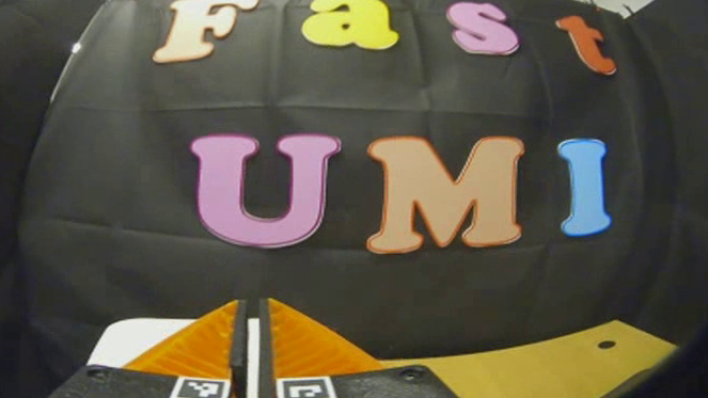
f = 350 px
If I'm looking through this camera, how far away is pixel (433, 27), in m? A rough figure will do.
approx. 0.79 m

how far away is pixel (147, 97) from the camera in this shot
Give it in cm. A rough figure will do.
approx. 68 cm

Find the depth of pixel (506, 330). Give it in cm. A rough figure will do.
approx. 70 cm

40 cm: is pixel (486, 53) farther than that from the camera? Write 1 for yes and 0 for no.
1

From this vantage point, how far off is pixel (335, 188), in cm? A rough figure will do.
approx. 68 cm

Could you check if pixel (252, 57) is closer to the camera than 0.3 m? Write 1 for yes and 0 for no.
0

